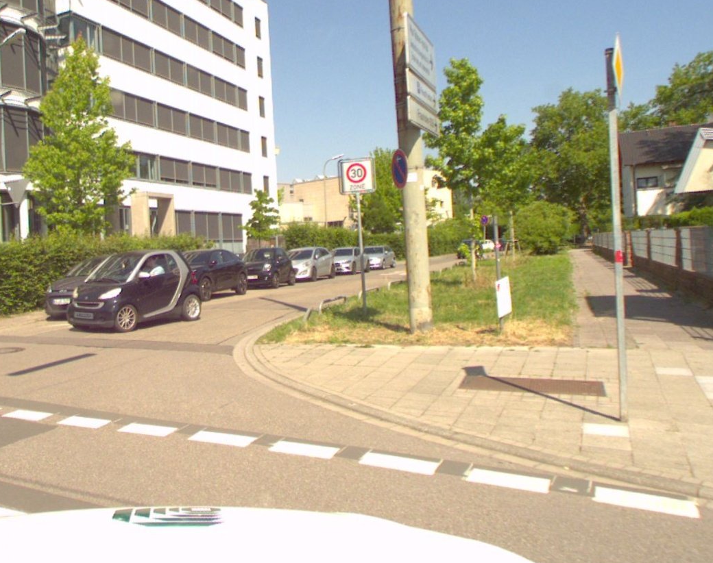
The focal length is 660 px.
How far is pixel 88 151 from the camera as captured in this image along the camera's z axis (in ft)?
66.0

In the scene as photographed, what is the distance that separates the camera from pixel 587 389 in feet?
22.5

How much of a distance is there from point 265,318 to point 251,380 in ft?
19.1

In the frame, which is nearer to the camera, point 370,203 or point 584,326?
point 584,326

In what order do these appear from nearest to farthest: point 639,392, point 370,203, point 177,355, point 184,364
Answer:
1. point 639,392
2. point 184,364
3. point 177,355
4. point 370,203

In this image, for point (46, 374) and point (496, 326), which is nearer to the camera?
point (46, 374)

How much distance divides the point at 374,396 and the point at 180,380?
207cm

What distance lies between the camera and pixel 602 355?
837 cm

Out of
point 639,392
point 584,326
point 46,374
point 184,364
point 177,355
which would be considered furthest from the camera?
point 584,326

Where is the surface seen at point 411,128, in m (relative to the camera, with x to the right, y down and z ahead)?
(0.67, -2.22, 10.32)

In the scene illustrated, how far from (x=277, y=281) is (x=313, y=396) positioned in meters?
18.4

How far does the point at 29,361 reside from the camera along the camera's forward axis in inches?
317

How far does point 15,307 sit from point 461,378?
1278 centimetres

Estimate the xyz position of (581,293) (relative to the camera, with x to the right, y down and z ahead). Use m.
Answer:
(4.36, 0.22, 16.05)

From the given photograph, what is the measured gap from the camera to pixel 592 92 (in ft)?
285

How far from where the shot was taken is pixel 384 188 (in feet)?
253

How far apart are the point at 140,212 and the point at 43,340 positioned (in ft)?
79.0

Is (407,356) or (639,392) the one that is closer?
(639,392)

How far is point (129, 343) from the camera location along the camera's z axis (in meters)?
9.70

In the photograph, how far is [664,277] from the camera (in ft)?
61.8

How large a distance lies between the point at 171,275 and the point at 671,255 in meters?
11.8

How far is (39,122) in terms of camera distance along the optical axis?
2298 centimetres

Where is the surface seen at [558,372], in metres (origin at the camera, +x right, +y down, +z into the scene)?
(1.85, 0.90, 7.60)
